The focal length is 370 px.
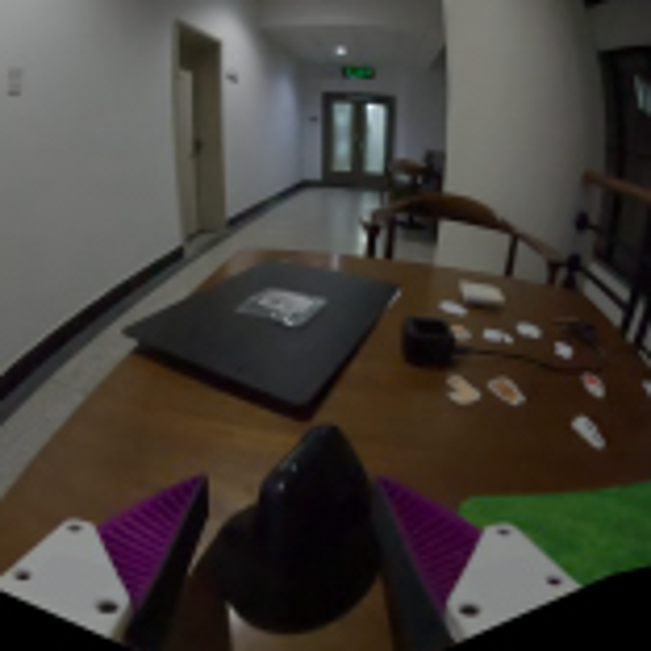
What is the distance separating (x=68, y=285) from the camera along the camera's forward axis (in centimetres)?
162.1

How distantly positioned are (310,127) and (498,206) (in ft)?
17.974

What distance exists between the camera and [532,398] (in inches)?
12.48

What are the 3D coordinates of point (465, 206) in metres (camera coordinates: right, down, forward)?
(0.492, -0.416, 1.161)

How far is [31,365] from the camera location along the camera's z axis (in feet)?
4.538

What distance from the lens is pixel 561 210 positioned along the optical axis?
3.953 feet

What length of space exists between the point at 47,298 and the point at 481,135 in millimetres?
2199

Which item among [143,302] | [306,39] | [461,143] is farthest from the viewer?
[306,39]

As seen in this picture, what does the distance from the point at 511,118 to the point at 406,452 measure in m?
1.469

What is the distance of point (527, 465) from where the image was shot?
0.796 feet

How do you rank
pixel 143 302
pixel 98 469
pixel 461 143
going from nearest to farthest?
pixel 98 469
pixel 461 143
pixel 143 302

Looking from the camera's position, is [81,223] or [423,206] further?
[81,223]

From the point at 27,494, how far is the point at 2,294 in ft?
5.243

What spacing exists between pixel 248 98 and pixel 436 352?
4152 mm

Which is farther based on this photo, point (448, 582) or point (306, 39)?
point (306, 39)

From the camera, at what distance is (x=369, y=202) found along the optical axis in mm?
5382

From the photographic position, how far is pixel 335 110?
18.469ft

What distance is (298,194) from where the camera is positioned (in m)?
5.894

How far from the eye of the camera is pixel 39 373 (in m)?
1.436

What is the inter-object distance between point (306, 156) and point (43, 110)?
5484 millimetres

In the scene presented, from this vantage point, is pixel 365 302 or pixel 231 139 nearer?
pixel 365 302

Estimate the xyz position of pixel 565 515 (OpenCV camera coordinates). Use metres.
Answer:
(0.179, 0.131, 0.191)

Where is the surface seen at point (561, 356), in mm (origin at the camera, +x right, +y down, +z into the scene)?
(301, 34, 391)
